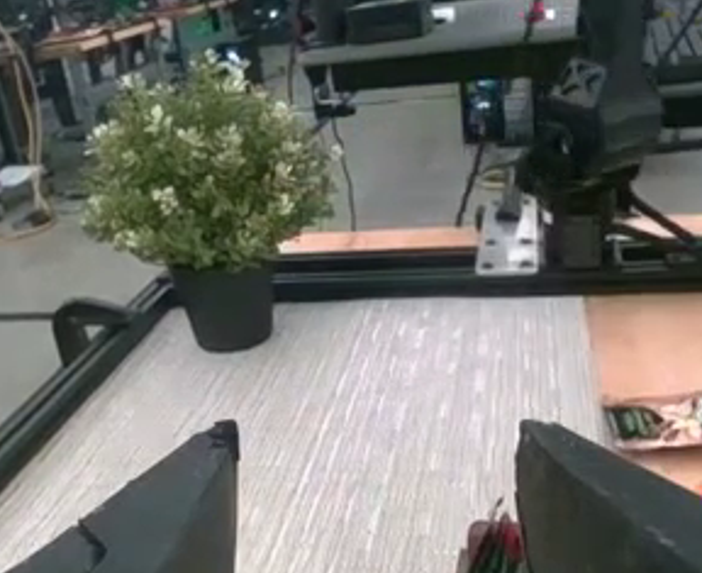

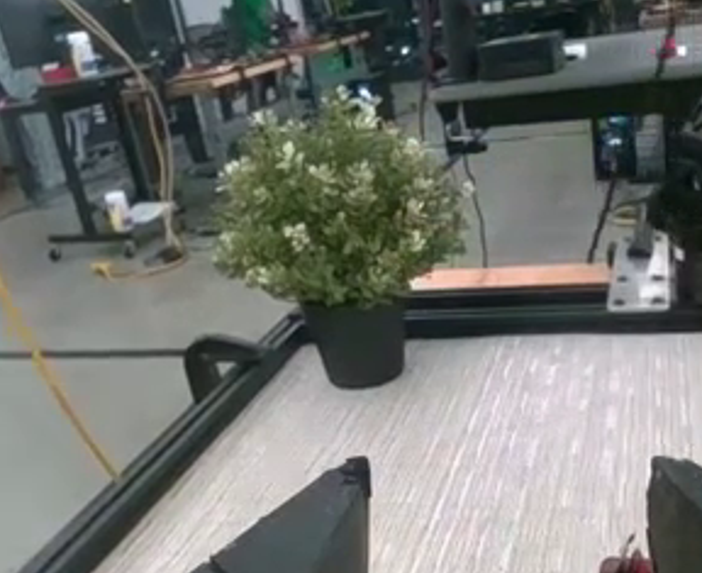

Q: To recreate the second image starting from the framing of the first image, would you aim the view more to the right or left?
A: left
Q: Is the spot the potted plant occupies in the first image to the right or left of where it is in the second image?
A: left
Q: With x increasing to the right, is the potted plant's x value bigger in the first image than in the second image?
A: no
